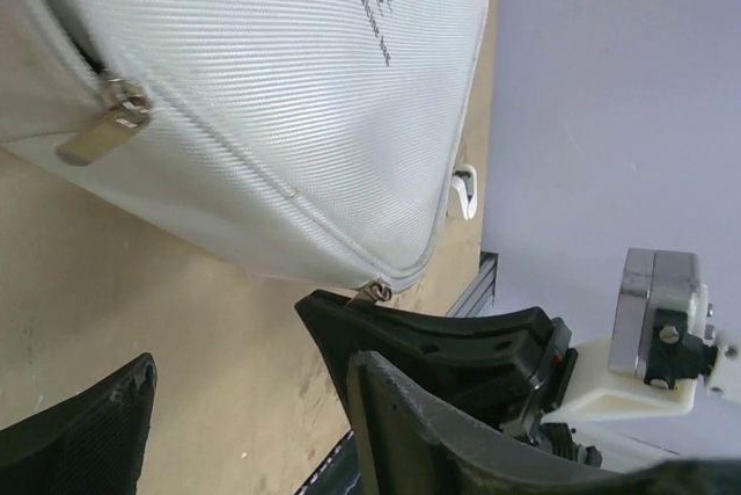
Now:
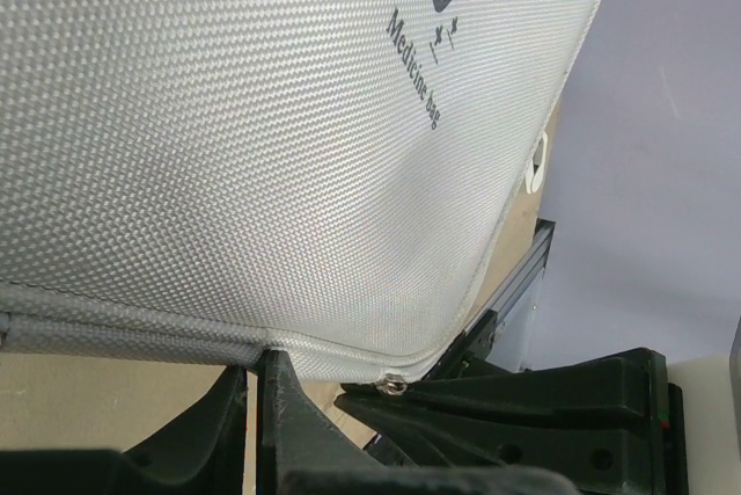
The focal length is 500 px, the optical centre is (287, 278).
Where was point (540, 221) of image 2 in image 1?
[484, 254]
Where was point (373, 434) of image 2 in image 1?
[346, 429]
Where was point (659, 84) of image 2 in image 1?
[563, 131]
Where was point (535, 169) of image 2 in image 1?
[469, 199]
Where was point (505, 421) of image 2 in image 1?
[436, 342]
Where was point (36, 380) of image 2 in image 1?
[81, 313]
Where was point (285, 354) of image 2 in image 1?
moved
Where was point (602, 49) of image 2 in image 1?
[516, 105]
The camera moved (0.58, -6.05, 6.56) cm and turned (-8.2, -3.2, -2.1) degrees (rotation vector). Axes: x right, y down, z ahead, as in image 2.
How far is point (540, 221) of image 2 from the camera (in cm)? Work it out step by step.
Match in image 1: (484, 254)
Lens distortion: small
With the camera's turn undone = (484, 254) rotated by (8.2, 3.2, 2.1) degrees = (523, 188)
Shift in y = 188 - 221 = -33 px
Pixels from centre = 188 - 278 = -90 px
Depth = (focal length × move down - pixels from centre × move ahead) / shift = (500 × (-6.05) - (-90) × 6.56) / (-33) = (-3025 - (-590.4)) / (-33) = -2434.6 / (-33) = 73.8 cm
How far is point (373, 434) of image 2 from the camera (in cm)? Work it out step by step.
Match in image 1: (346, 429)
Lens distortion: small
With the camera's turn undone = (346, 429) rotated by (8.2, 3.2, 2.1) degrees = (368, 357)
Shift in y = 357 - 434 = -77 px
Pixels from centre = 357 - 278 = 79 px
Depth = (focal length × move down - pixels from centre × move ahead) / shift = (500 × (-6.05) - 79 × 6.56) / (-77) = (-3025 - 518.24) / (-77) = -3543.24 / (-77) = 46.0 cm
